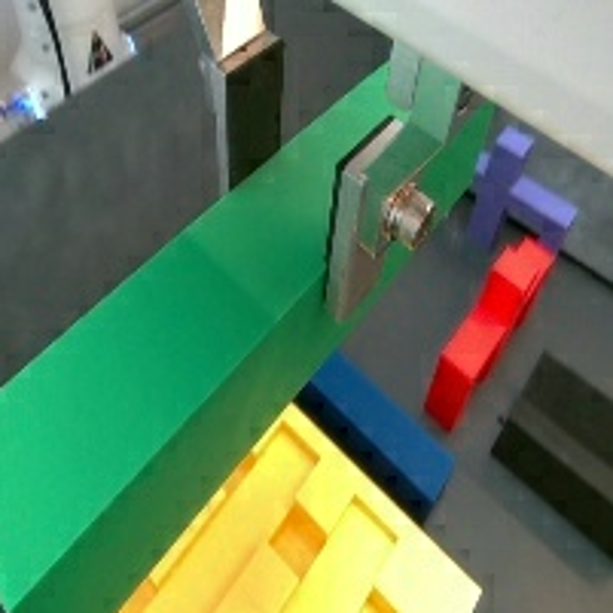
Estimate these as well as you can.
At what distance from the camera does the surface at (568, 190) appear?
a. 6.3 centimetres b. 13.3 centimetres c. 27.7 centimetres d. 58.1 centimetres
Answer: d.
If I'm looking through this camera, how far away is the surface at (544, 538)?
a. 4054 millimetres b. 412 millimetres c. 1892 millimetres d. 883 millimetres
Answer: b.
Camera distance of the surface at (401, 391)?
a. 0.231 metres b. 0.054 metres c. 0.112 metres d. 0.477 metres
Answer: d.
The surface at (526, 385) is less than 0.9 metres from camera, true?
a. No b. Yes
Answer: b.
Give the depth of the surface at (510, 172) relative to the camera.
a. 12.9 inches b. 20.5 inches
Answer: b.
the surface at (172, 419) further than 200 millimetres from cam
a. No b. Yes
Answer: a.
